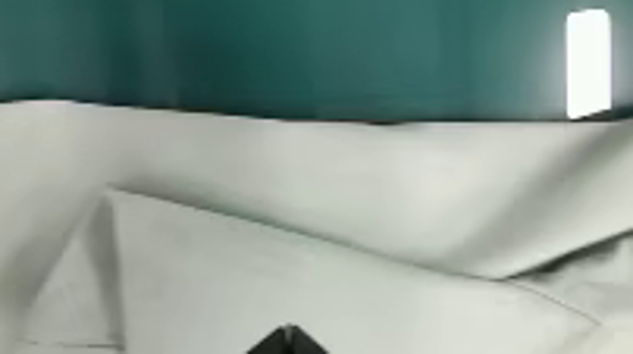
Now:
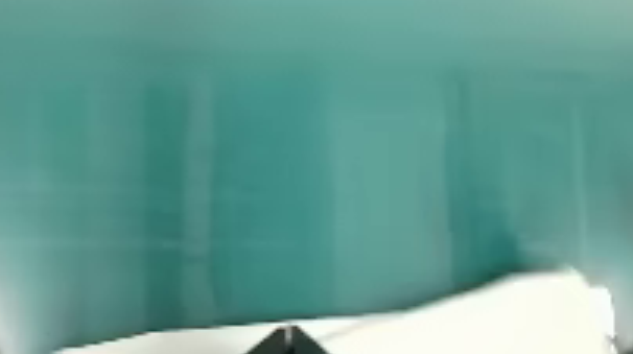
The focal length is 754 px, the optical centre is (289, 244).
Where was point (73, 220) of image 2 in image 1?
out of view
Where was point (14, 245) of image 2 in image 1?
out of view
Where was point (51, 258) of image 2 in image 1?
out of view
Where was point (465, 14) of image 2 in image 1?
out of view
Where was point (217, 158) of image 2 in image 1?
out of view
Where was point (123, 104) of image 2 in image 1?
out of view
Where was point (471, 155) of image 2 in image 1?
out of view
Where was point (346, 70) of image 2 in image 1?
out of view
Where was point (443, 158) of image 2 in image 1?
out of view
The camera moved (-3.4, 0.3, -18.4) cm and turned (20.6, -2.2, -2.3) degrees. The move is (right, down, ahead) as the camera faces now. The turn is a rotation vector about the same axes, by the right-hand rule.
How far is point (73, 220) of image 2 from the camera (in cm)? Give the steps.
Same point in image 1: out of view, so can't triangulate
Depth by eye ≈ 48.4 cm
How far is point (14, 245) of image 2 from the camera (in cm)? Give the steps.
Same point in image 1: out of view, so can't triangulate
Depth by eye ≈ 46.9 cm
